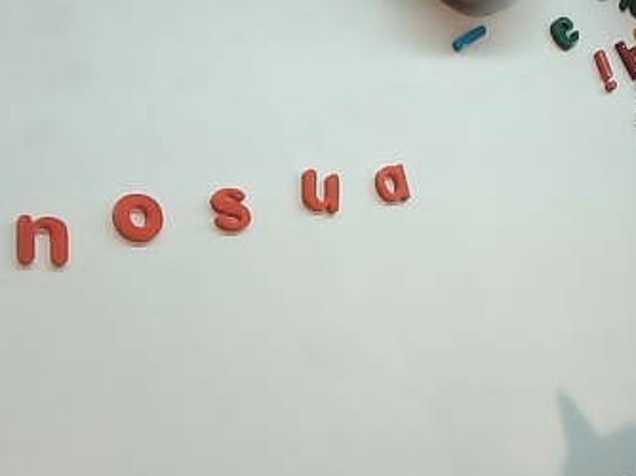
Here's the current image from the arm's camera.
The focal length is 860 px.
estimated depth of pixel [581, 178] (cm):
62.4
pixel [408, 187] depth from viewpoint (cm):
54.7
sensor-to-pixel [134, 206] distance (cm):
46.0
Euclidean pixel [67, 328]–pixel [408, 187] (cm):
22.6
distant one of pixel [67, 328], pixel [616, 396]:
pixel [616, 396]
pixel [267, 109] depth estimate (cm):
51.9
